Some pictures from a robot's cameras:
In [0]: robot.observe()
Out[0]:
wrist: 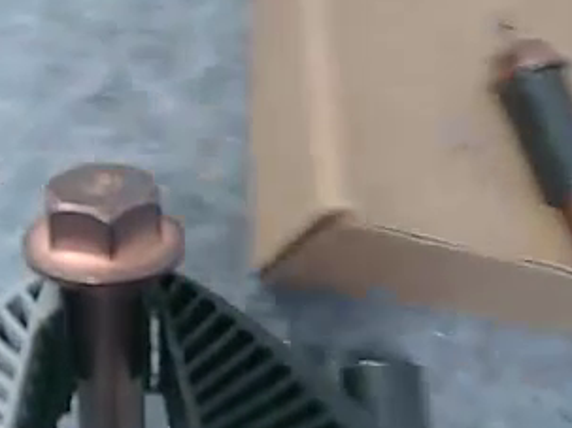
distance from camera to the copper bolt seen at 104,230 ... 110mm
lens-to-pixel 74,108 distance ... 216mm
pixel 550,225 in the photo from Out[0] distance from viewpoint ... 272mm
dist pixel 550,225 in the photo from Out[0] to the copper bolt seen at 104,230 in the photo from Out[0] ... 191mm
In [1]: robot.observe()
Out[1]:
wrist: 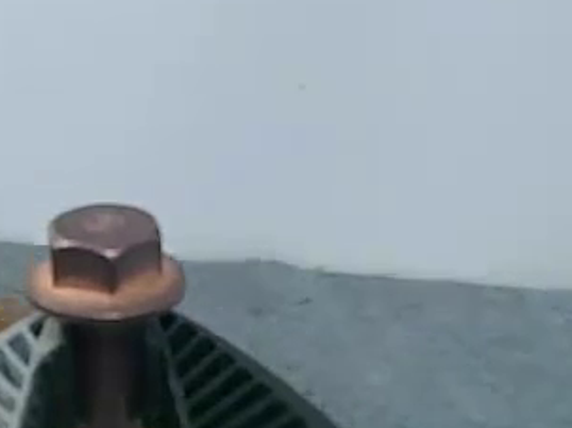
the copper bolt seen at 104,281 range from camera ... 111mm
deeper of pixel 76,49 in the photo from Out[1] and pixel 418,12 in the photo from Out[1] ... Pixel 418,12 in the photo from Out[1]
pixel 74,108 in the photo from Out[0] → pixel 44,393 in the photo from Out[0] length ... 125mm
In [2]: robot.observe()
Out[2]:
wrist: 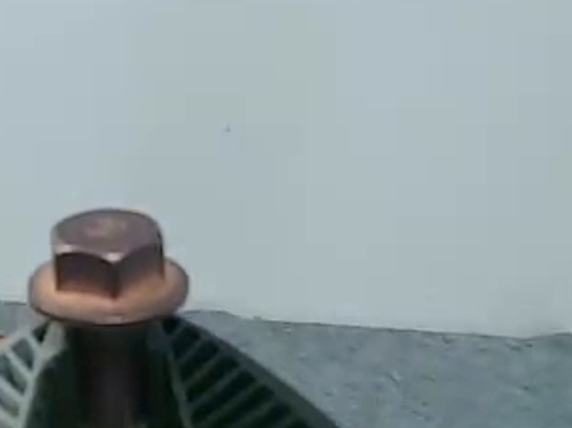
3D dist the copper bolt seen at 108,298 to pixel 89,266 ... 5mm
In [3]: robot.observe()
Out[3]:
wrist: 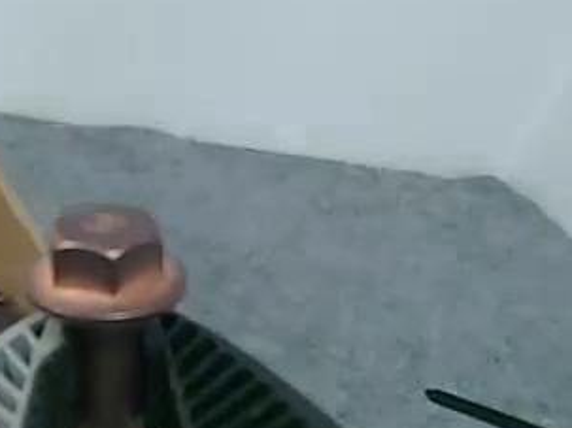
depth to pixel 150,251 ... 113mm
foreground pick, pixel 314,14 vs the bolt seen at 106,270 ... The bolt seen at 106,270
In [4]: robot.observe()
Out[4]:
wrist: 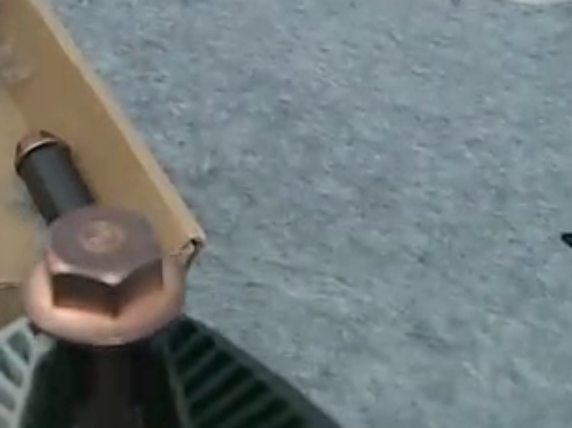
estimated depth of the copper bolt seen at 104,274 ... 109mm
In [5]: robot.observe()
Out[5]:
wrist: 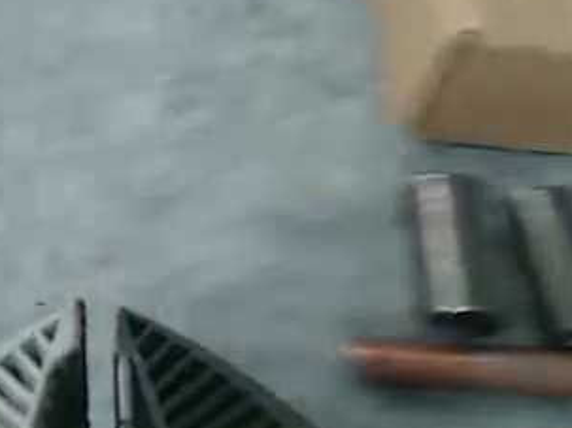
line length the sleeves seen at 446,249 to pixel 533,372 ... 29mm
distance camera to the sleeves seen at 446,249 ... 181mm
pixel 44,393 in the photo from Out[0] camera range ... 104mm
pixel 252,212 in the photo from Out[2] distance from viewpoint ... 673mm
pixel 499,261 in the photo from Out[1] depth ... 792mm
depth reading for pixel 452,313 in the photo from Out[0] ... 221mm
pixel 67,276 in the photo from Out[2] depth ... 112mm
